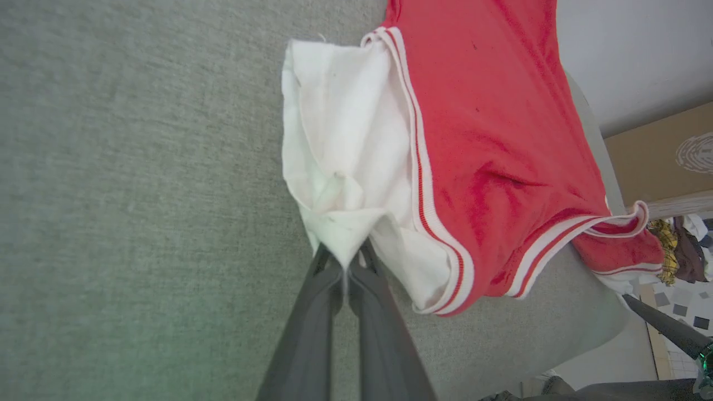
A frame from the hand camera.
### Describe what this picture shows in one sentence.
A gripper is holding the white part of a red and white piece of clothing on a greenish-grey surface, with a second robot arm and a brown box partly visible on the right.

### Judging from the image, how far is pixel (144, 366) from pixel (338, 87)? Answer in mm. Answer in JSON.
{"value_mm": 128}

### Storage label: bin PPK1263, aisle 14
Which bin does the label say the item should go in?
It should go in bin PPK1263.

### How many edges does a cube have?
12 edges

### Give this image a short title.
Robot gripper handling clothing

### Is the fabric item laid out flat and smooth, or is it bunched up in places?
It is bunched up and wrinkled in places, especially where it is being gripped.

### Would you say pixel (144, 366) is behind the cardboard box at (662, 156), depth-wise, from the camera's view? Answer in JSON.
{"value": false}

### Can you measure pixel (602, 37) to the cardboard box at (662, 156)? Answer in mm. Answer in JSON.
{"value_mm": 370}

